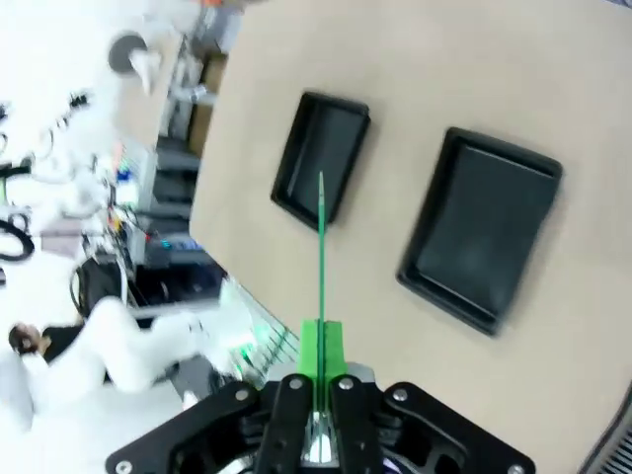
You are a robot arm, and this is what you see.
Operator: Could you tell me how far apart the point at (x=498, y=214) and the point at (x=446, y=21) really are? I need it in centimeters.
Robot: The 3D distance between the point at (x=498, y=214) and the point at (x=446, y=21) comes to 26.4 cm.
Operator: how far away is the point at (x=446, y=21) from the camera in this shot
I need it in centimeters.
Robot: The z-distance from the camera to the point at (x=446, y=21) is 37.4 cm.
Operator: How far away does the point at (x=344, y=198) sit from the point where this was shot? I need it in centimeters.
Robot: The point at (x=344, y=198) lies at roughly 51.0 cm from the camera.
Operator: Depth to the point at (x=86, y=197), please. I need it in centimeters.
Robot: Measured from the camera, the point at (x=86, y=197) is 148.2 cm away.
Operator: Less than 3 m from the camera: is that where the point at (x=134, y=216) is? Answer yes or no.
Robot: yes
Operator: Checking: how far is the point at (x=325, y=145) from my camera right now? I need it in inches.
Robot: In camera coordinates, the point at (x=325, y=145) has a depth of 21.0 in.
